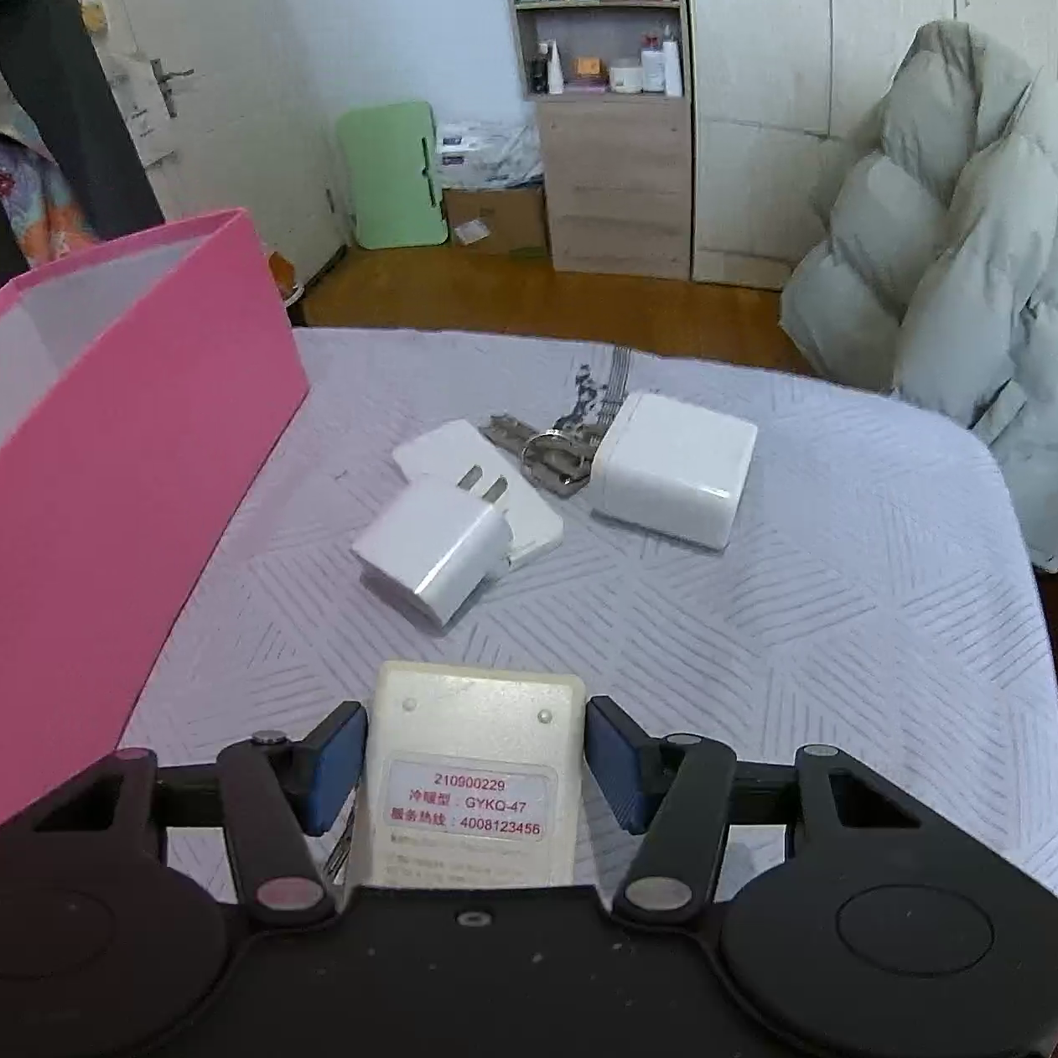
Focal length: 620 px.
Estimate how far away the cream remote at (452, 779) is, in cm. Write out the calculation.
True span ≈ 4.4 cm
Opposite edges: (363, 772), (581, 791)
Span in pixels = √((581 - 363)² + (791 - 772)²) = 219 px
Distance from the camera = focal length · true span / span in pixels = 620 · 4.4 / 219 = 12.5 cm
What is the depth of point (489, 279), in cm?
189.8
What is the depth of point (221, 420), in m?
0.250
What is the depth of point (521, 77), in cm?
144.1
